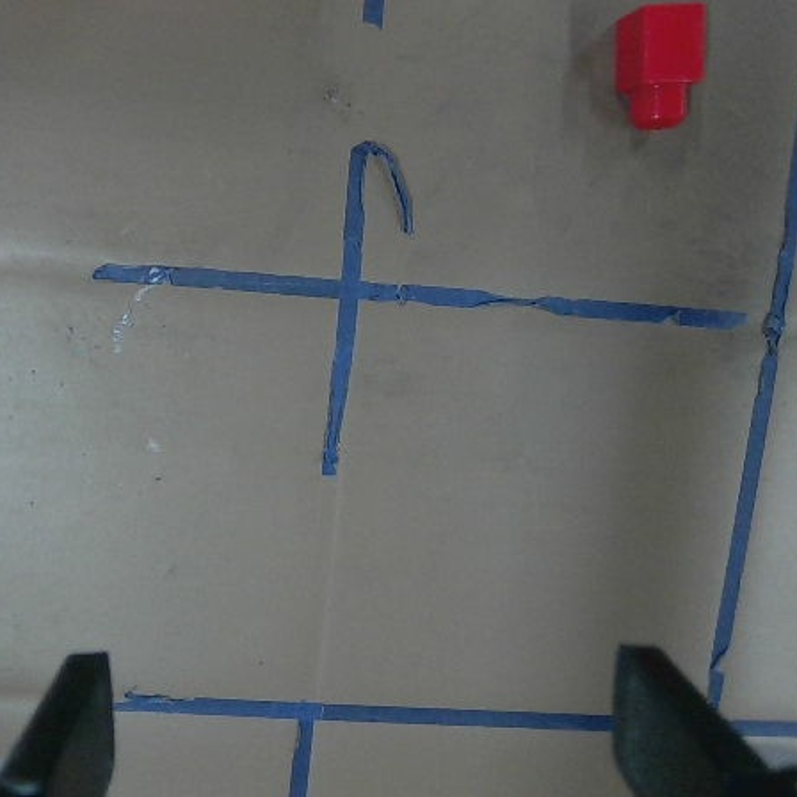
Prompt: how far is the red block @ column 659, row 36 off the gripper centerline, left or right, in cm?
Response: 16.2 centimetres to the right

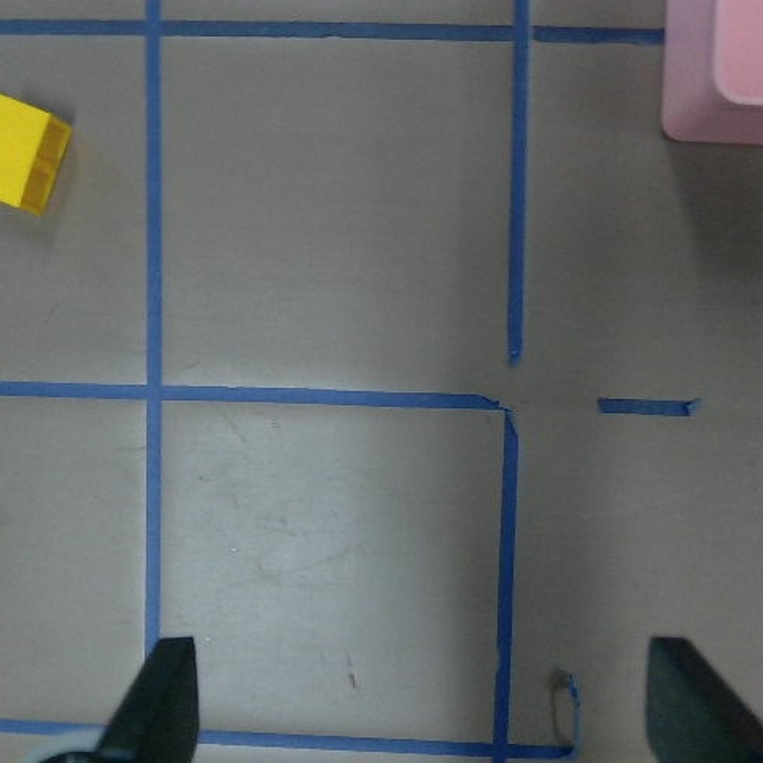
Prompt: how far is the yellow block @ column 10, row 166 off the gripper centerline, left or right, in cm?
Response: 23.9 centimetres to the left

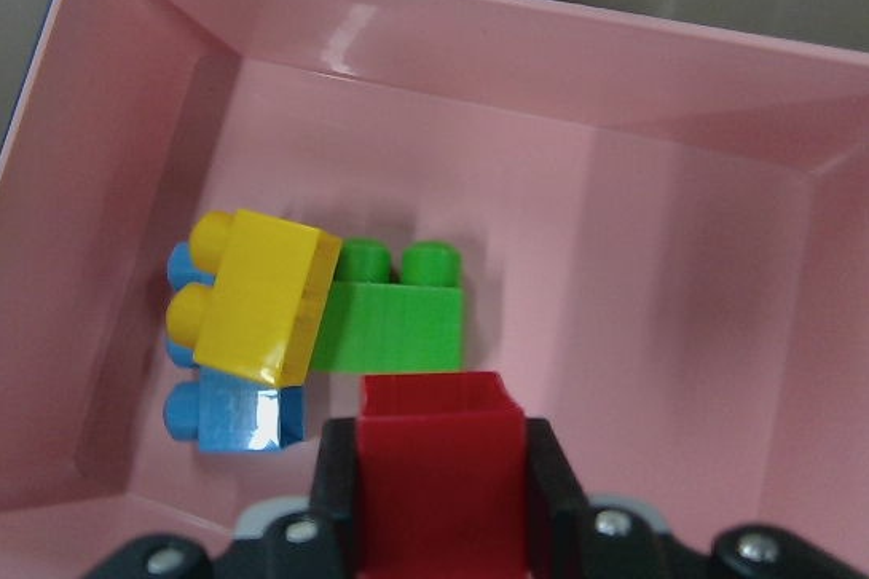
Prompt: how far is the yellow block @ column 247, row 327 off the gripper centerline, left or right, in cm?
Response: 6.4 centimetres to the left

